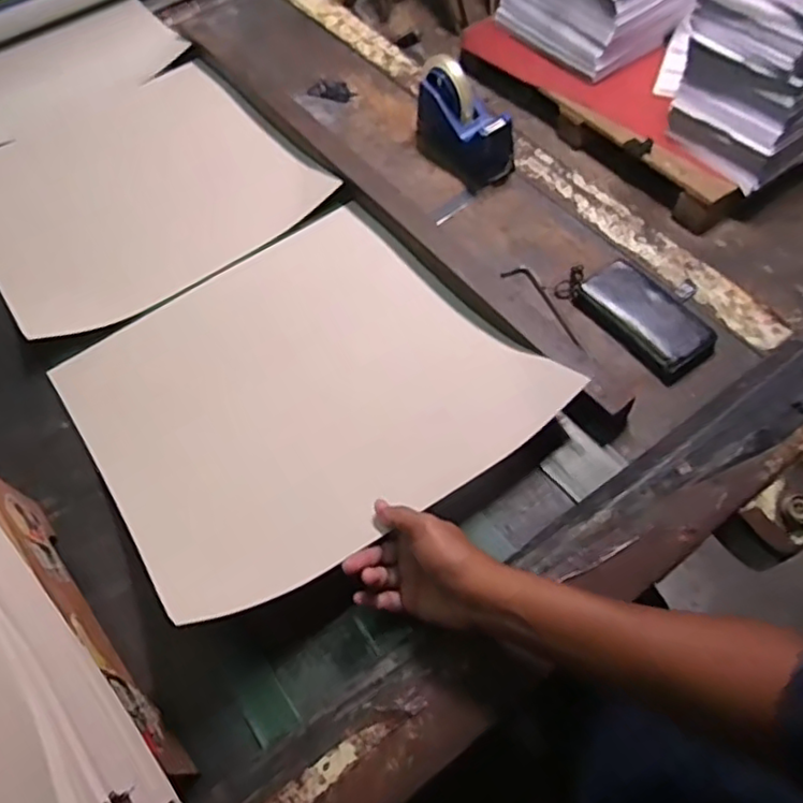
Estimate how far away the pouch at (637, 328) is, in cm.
76.5
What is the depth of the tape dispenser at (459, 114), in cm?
90.8
